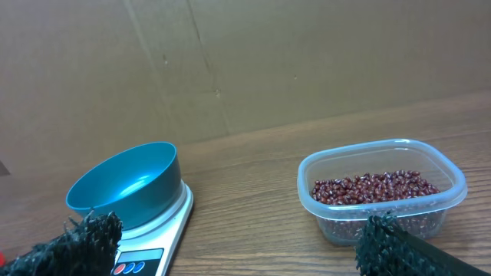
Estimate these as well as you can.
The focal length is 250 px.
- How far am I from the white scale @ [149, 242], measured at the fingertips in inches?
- 11.8 inches.
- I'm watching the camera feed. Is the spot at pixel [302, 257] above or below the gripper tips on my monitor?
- Below.
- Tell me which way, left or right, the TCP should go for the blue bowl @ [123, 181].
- Left.
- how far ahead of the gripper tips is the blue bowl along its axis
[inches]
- 11.7 inches.
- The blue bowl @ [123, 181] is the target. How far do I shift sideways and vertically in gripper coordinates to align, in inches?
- Left by 8.5 inches, down by 7.3 inches.
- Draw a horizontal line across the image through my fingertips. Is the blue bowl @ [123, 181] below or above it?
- Above.
